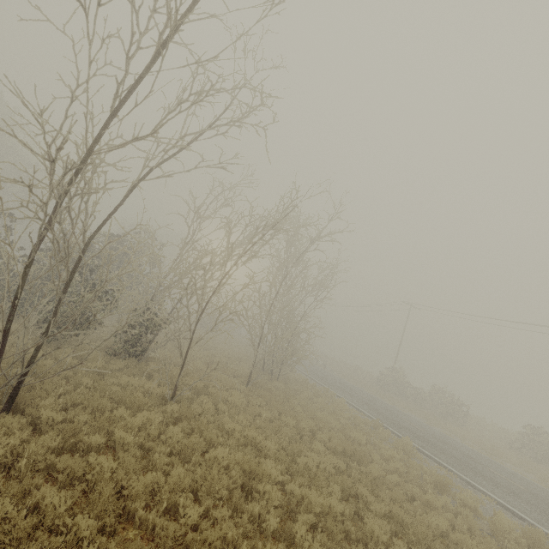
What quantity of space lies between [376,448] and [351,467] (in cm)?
371

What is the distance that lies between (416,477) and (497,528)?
2532 millimetres

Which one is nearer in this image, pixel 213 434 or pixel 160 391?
pixel 213 434

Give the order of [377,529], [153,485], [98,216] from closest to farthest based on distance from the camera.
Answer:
[153,485]
[377,529]
[98,216]

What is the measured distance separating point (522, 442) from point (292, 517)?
26.4 meters

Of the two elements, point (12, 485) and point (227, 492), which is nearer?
point (12, 485)

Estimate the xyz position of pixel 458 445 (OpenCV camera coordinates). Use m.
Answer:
(12.04, 11.20, 17.97)

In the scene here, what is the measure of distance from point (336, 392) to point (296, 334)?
7.27 m

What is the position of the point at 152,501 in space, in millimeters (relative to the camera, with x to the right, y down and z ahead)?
(-2536, 4708, 5695)

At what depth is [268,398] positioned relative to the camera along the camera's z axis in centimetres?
1455

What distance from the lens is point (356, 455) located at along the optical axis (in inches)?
407

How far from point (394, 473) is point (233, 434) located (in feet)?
21.8

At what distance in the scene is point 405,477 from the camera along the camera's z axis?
10336 millimetres

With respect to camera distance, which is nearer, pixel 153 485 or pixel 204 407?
pixel 153 485

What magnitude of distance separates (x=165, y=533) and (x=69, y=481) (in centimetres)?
224

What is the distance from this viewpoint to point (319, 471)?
7.84 m

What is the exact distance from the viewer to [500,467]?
15914 mm

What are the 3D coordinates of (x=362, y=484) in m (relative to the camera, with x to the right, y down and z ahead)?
(2.67, 6.38, 8.34)

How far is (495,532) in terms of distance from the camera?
8.30m

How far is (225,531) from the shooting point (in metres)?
4.79

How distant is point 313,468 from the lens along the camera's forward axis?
27.2 feet

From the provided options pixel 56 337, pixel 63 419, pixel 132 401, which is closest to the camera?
pixel 63 419

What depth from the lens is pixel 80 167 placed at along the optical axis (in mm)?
5625
